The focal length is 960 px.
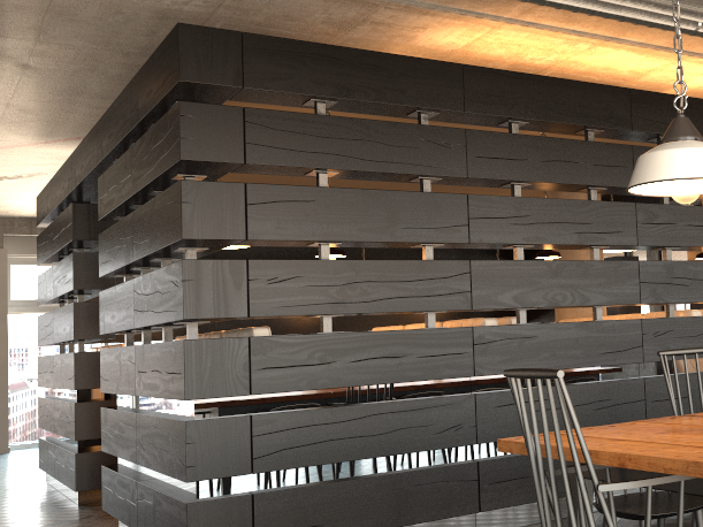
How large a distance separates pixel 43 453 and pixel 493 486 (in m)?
5.93

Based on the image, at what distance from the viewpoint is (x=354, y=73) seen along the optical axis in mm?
5525

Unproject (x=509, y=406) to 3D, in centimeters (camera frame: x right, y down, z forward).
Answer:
(89, 84, 566)

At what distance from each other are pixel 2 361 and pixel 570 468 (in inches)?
507

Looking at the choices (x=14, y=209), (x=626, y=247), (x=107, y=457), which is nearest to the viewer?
(x=626, y=247)

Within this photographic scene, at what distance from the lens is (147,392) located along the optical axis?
590 cm

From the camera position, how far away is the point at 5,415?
14.7 meters

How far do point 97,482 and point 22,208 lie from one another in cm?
658

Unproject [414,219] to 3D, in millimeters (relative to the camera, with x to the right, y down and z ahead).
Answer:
(347, -248, 5566)

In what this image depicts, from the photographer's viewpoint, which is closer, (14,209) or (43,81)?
(43,81)

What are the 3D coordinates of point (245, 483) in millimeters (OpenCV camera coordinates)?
(-479, 1091, 5197)

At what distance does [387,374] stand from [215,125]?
1.53 metres

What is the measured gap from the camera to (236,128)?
5.29 meters

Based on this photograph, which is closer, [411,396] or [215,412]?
[215,412]

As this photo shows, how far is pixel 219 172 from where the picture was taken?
5.53m

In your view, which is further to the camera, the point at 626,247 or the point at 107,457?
the point at 107,457

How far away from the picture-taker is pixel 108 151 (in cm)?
707

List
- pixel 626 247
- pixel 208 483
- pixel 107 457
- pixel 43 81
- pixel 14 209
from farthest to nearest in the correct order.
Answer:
1. pixel 14 209
2. pixel 107 457
3. pixel 43 81
4. pixel 626 247
5. pixel 208 483

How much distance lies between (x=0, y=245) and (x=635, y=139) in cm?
1063

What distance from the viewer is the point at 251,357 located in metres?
5.21

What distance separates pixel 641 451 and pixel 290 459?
2.94 meters

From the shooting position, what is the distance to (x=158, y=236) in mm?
5659

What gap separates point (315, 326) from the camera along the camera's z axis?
11.4 meters
